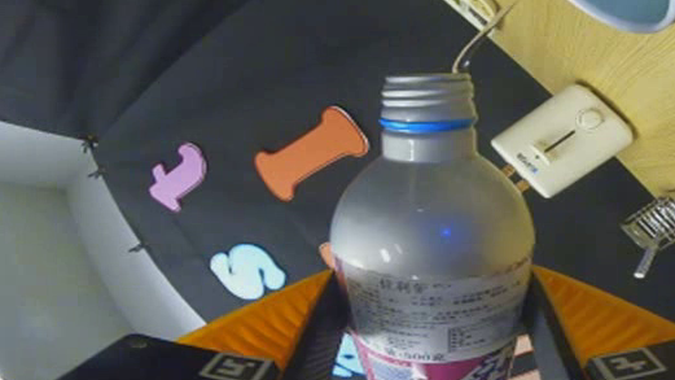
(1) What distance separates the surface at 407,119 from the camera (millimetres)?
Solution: 108
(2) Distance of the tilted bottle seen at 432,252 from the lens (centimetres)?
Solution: 10.4
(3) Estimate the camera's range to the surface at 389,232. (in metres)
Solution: 0.108
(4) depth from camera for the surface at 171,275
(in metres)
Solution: 1.054
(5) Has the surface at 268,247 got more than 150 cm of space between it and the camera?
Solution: no
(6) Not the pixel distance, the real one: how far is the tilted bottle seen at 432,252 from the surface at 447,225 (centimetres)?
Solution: 0.9
